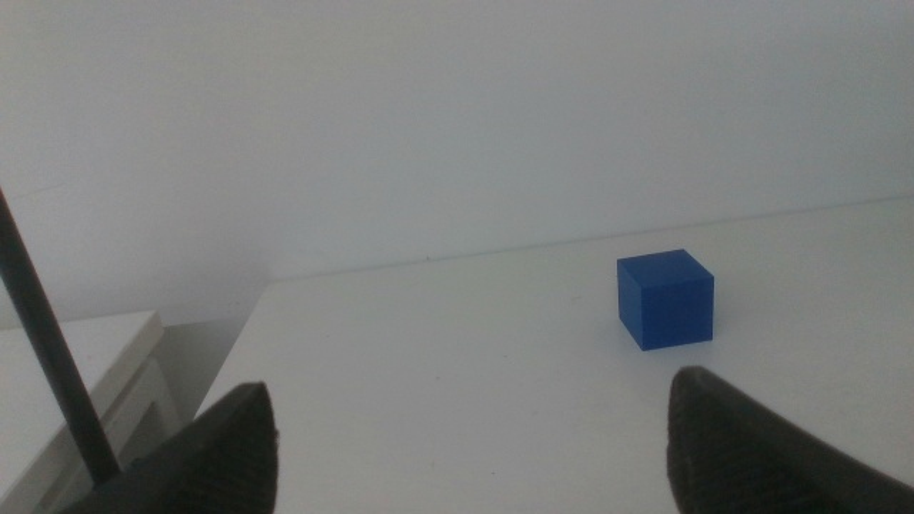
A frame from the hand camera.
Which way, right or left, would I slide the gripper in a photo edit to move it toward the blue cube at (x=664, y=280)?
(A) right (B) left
(A)
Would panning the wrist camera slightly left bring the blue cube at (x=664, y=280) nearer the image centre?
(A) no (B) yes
(A)
